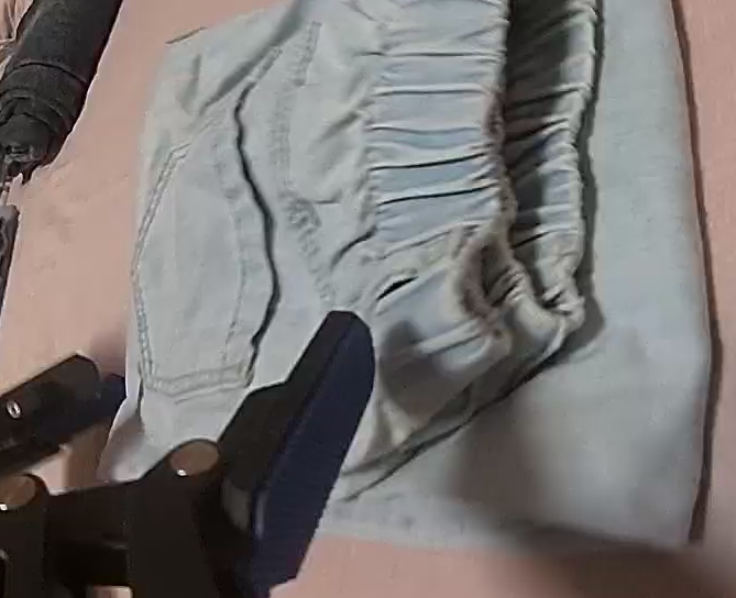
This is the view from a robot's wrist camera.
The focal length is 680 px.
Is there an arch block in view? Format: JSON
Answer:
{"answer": false}
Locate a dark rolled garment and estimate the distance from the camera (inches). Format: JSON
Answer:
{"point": [58, 58], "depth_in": 22.2}
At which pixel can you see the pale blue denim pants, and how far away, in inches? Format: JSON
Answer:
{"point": [438, 179], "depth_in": 5.2}
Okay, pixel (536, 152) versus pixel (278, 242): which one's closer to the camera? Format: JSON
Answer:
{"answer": "pixel (536, 152)"}
